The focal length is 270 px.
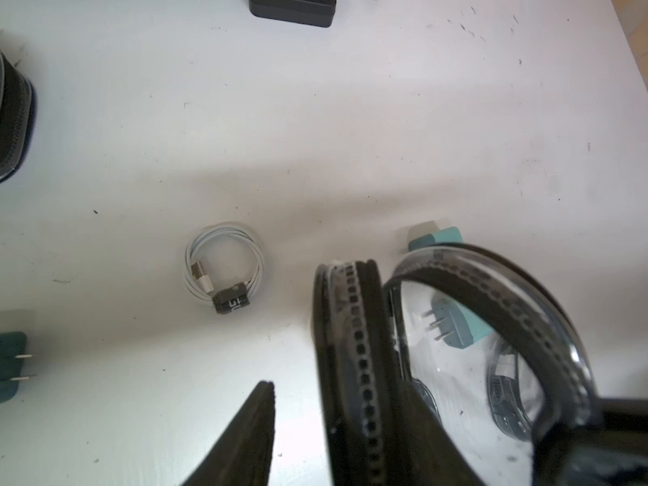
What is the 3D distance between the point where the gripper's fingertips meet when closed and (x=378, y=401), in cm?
2.2

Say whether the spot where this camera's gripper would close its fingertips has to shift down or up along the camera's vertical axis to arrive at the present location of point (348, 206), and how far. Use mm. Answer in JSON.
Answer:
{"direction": "up", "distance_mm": 83}

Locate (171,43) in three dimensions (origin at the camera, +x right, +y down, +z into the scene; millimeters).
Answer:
(-142, -174, 258)

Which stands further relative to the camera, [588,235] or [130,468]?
[588,235]

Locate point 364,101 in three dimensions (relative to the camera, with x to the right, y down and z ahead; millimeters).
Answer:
(44, -142, 288)

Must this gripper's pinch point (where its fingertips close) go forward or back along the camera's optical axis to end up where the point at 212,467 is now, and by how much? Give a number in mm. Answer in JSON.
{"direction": "back", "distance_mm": 33}

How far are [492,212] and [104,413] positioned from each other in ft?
1.255

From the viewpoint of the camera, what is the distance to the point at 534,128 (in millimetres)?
331

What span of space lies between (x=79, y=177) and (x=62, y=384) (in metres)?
0.142

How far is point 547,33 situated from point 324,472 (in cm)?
57.4

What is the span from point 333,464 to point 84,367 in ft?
0.681

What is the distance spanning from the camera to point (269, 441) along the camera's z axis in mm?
90

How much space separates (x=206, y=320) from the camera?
219 millimetres

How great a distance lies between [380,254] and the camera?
0.847 ft

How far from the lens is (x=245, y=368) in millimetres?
218

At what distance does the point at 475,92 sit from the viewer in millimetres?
323

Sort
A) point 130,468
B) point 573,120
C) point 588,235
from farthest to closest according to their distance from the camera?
point 573,120 → point 588,235 → point 130,468

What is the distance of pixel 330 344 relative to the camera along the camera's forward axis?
89mm

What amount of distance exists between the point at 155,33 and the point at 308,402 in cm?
33.7

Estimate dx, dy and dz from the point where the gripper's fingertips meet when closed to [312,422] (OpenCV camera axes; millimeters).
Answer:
(-13, 85, 124)

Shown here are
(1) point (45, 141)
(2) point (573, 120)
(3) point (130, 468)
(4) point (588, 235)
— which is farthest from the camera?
(2) point (573, 120)

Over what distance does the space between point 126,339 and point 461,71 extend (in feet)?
1.406

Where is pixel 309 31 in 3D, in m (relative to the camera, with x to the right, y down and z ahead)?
(-0.015, -0.213, 0.291)

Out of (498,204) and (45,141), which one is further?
(498,204)

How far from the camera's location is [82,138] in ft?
0.745

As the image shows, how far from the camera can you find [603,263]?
12.29 inches

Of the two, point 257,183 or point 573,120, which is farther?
point 573,120
